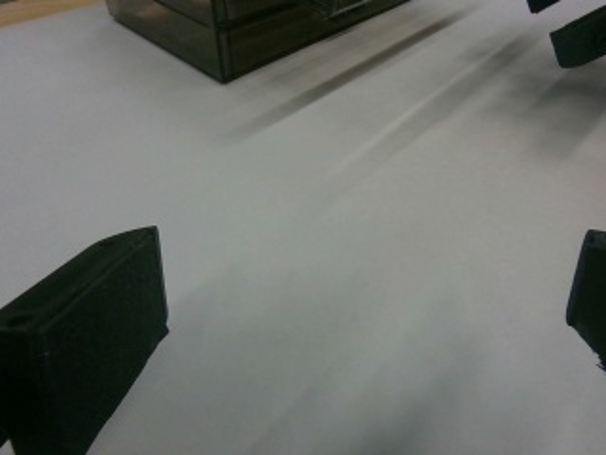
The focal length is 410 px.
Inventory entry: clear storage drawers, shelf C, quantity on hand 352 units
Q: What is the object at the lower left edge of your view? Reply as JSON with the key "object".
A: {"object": "black gripper finger"}
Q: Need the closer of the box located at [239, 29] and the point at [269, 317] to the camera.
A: the point at [269, 317]
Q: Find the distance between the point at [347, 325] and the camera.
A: 15.8cm
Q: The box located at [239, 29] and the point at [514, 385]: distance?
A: 23.8cm
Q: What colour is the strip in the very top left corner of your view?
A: The strip in the top left corner is light brown.
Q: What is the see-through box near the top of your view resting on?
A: The box is resting on a flat, pale tabletop.
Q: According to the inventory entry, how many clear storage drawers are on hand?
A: 352 units
